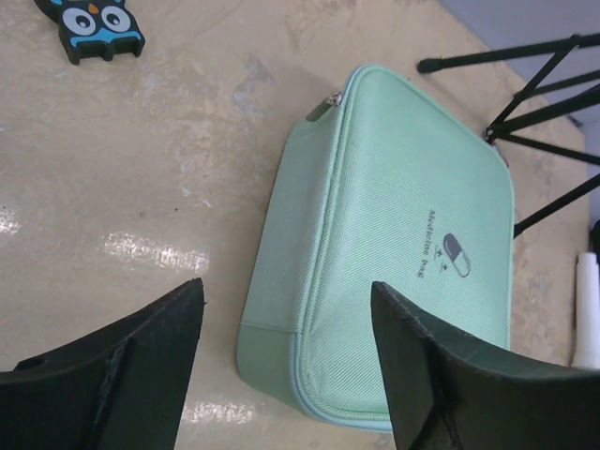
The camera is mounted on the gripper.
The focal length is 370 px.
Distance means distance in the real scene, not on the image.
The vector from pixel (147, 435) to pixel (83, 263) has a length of 0.17 meters.
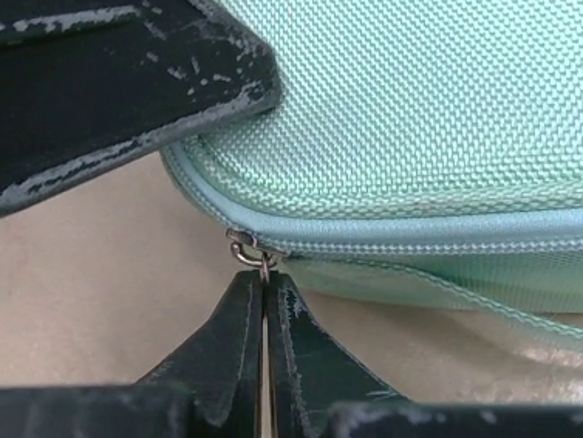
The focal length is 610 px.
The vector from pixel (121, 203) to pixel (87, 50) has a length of 0.14 meters.
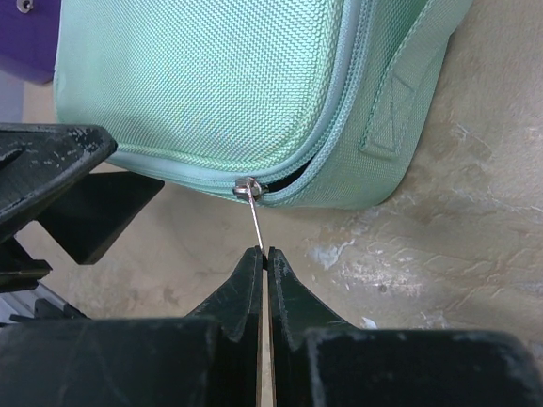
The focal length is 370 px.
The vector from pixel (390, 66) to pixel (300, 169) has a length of 0.05 meters.
